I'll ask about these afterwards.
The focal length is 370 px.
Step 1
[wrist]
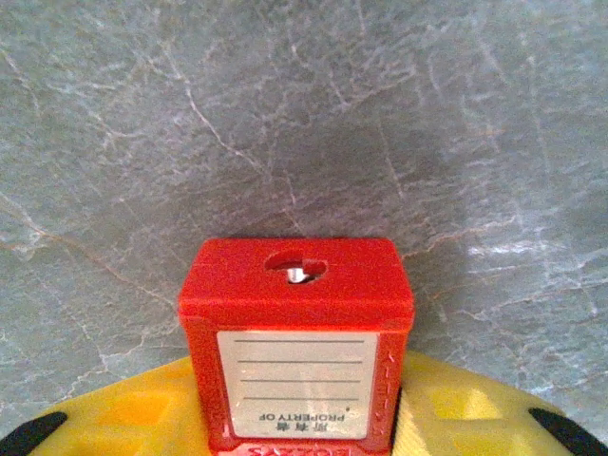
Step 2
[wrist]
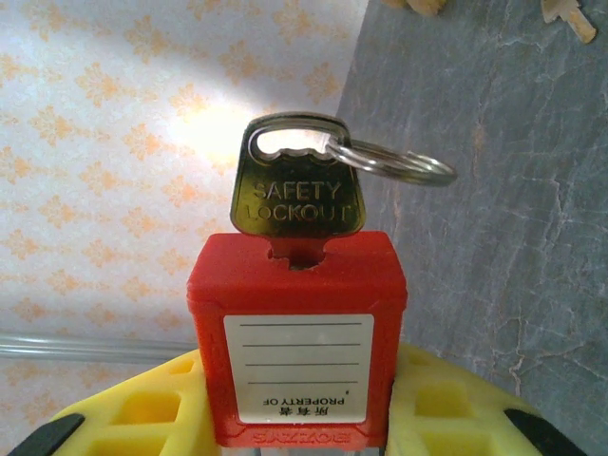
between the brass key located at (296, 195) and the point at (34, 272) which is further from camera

The point at (34, 272).

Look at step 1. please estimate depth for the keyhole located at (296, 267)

7.2 cm.

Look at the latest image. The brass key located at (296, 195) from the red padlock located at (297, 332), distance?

2.4 cm.

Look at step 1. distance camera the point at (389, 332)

6.1 cm.

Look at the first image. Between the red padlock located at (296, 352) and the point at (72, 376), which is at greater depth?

The point at (72, 376).

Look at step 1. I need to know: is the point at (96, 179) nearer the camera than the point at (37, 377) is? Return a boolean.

True

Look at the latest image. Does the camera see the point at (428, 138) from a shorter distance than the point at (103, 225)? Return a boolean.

True

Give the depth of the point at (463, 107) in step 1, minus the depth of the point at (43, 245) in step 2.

-56.5 cm.

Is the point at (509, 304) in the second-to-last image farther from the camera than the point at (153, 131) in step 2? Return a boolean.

False

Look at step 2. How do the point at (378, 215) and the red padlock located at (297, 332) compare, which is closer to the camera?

The red padlock located at (297, 332).

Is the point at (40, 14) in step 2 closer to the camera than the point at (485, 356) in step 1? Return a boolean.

False

